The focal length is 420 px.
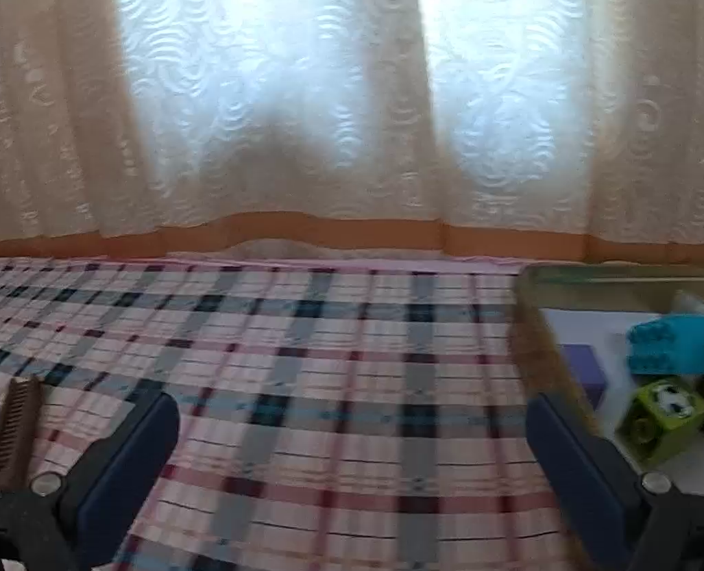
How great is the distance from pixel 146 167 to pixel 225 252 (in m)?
0.117

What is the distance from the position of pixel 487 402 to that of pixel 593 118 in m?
0.255

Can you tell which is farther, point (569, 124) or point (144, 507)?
point (569, 124)

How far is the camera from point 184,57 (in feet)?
0.999

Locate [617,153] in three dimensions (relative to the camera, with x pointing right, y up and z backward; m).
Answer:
(0.243, 0.119, -0.314)

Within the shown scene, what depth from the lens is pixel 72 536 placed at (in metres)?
0.052

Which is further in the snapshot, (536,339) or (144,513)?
(536,339)

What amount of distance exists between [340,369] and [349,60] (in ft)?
0.759

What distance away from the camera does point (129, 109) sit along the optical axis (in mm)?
320

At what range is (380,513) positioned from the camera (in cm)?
16.8

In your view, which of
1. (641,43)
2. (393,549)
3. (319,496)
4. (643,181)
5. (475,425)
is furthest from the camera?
(643,181)

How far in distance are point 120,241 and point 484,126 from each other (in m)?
0.380

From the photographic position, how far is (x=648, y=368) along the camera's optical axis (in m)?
0.193

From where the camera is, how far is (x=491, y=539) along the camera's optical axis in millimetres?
150

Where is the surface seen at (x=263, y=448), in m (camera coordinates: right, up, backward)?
(-0.046, -0.085, -0.203)

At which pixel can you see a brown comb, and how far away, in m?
(15, 423), 0.183 m

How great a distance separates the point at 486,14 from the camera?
0.863ft

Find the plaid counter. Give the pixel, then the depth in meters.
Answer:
[334,389], 0.242 meters

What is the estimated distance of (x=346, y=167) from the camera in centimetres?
35.0
